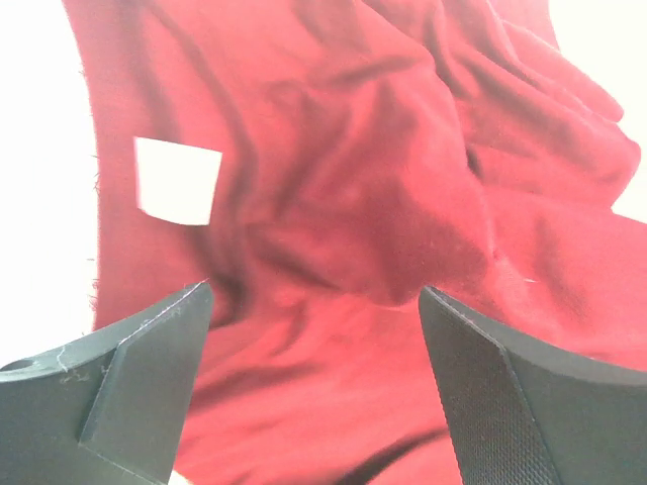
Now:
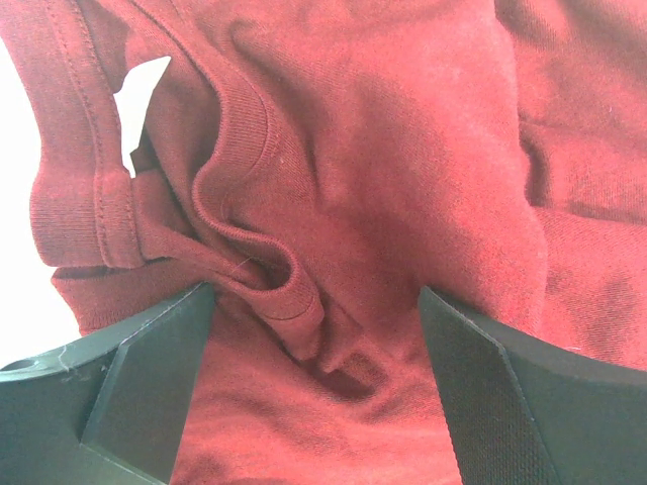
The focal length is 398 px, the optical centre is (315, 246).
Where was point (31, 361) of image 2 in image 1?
on the gripper
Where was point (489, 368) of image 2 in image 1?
on the gripper
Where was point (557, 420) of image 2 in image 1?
on the gripper
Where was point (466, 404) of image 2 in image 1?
on the gripper
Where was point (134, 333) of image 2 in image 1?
on the gripper
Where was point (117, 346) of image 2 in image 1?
on the gripper
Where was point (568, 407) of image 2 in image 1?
on the gripper
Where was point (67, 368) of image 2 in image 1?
on the gripper
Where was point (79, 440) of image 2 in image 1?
on the gripper
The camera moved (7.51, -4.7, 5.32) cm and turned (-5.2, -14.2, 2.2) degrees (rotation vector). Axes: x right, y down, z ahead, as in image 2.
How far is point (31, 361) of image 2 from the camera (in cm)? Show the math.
Same point in image 1: it moves with the camera, so can't triangulate
Estimated depth ≈ 7.7 cm
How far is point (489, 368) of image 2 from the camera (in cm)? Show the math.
Same point in image 1: it moves with the camera, so can't triangulate
Estimated depth ≈ 8.9 cm
